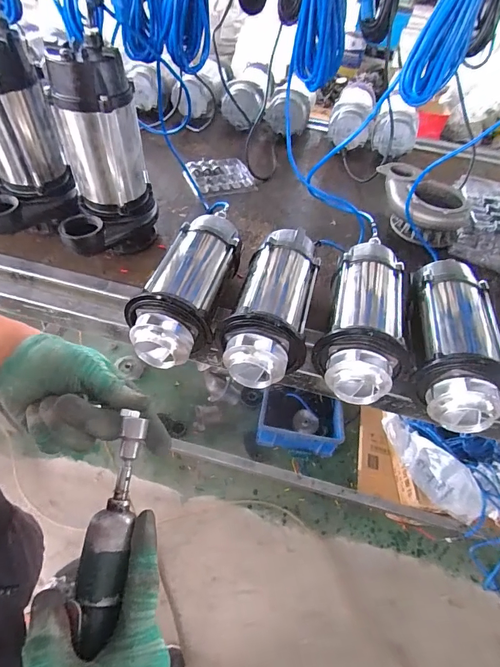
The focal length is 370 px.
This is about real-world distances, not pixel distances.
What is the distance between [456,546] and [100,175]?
1520mm

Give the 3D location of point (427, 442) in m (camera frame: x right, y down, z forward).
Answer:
(0.521, 0.319, 1.093)

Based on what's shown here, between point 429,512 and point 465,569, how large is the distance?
1.024 feet

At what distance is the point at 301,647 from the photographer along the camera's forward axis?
3.373 feet

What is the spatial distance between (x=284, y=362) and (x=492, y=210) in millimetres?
769

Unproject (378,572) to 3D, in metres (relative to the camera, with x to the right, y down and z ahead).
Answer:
(0.398, 0.739, 1.150)

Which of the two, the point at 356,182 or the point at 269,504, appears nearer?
the point at 356,182

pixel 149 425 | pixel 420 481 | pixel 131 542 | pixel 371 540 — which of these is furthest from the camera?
pixel 371 540

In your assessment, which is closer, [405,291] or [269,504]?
[405,291]

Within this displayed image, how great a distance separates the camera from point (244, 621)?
1071 mm

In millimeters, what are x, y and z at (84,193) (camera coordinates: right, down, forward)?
(-315, -267, 711)

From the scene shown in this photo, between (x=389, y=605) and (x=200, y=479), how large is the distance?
0.67 metres

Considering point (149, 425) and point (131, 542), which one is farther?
point (149, 425)

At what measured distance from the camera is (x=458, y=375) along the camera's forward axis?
52.5 centimetres

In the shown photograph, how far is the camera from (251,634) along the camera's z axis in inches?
41.33

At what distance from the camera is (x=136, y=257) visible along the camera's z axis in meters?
0.80

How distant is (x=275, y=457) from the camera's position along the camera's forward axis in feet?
4.46

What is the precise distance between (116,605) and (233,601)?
1027 millimetres

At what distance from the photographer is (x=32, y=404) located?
1.091 feet

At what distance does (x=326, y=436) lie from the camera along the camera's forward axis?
4.266ft

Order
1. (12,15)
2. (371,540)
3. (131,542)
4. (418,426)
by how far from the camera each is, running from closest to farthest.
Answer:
(131,542), (12,15), (418,426), (371,540)

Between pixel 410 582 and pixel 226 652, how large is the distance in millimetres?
575

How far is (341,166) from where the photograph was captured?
1102mm
